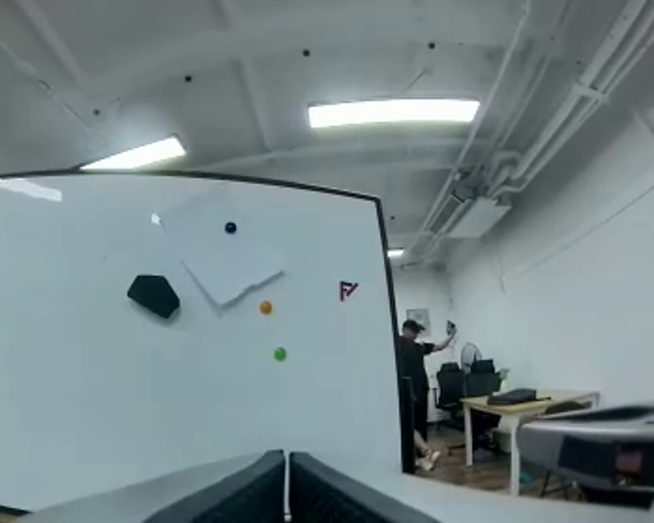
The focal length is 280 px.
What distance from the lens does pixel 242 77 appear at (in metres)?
2.51

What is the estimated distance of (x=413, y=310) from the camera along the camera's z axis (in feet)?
17.13

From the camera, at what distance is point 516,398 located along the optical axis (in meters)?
2.13

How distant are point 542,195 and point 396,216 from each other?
213.7 centimetres

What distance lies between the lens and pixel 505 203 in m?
3.27

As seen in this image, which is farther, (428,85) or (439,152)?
(439,152)

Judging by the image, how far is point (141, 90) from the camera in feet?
7.80

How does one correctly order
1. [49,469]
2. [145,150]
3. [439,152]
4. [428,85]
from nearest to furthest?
1. [49,469]
2. [145,150]
3. [428,85]
4. [439,152]

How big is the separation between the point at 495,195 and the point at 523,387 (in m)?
2.37

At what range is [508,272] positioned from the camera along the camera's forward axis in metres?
3.67

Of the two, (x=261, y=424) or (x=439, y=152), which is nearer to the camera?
(x=261, y=424)

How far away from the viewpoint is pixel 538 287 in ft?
10.19

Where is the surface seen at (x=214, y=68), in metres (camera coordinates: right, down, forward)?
(-0.990, -1.873, 2.371)

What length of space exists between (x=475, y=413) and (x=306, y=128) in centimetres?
380.6

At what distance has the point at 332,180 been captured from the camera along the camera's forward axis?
12.641 feet

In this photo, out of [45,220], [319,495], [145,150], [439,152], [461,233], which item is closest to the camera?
[319,495]

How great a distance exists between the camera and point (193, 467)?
472 millimetres

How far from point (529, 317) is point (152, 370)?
399.0cm

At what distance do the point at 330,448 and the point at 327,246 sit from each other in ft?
1.80

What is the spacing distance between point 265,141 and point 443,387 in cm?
422.4

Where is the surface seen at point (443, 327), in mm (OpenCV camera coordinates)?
(2208, 1177, 5129)

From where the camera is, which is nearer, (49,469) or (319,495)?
(319,495)

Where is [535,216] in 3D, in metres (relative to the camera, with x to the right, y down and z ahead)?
(2.566, -0.625, 3.222)
